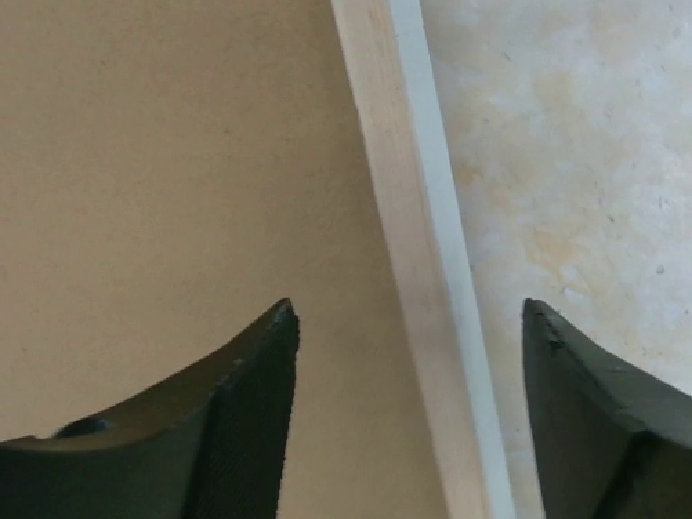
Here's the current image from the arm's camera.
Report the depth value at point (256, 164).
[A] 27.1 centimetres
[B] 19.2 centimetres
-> A
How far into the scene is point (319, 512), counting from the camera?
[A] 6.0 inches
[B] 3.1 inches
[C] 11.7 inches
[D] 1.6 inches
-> C
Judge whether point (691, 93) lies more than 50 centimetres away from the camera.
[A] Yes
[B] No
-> B
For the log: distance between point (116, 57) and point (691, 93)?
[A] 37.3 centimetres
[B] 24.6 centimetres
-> B
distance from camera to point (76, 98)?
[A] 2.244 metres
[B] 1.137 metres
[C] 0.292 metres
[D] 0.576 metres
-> C
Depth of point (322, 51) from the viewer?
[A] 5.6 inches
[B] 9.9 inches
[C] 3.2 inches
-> B
